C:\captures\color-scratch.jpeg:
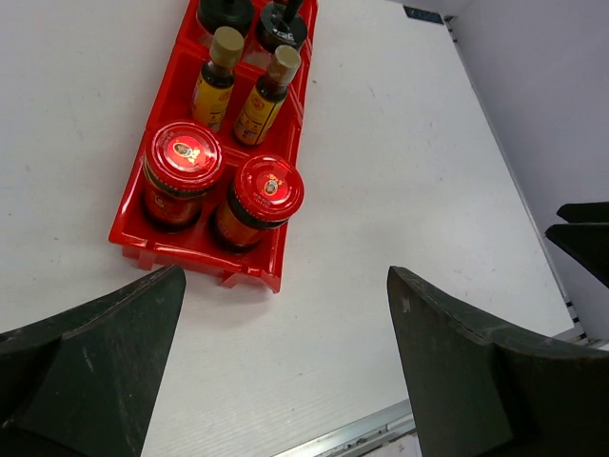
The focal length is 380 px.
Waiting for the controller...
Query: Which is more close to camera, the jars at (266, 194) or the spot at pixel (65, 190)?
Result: It looks like the jars at (266, 194) is nearer.
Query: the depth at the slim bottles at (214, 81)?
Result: Roughly 38.2 cm.
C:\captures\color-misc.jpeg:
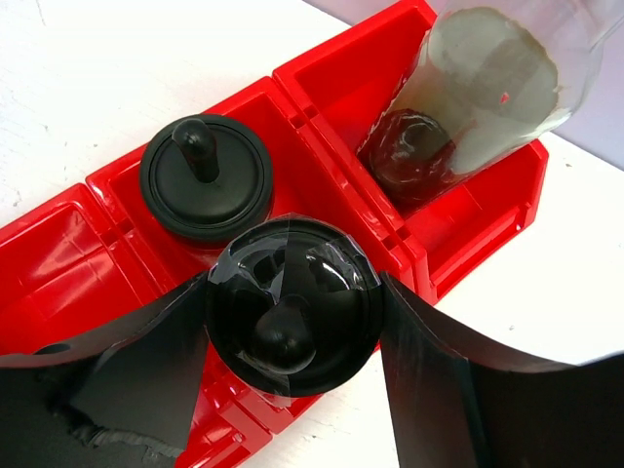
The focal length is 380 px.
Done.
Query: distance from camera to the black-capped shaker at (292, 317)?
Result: Close to 11.4 cm.
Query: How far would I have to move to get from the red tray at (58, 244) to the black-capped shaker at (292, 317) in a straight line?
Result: About 17.7 cm.
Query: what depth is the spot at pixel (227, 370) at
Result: Approximately 19.3 cm.
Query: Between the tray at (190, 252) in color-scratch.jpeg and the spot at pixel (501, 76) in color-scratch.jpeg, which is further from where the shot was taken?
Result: The spot at pixel (501, 76) in color-scratch.jpeg, it's more distant.
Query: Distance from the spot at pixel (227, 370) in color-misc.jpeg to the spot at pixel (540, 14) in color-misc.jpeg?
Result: It comes to 19.6 cm.
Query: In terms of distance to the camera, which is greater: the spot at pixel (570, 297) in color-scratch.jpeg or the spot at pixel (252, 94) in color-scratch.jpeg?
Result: Farther: the spot at pixel (570, 297) in color-scratch.jpeg
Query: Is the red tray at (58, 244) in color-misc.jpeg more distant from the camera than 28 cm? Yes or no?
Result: No.
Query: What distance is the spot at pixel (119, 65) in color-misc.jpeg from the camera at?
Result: The camera is 29.7 cm from the spot at pixel (119, 65) in color-misc.jpeg.
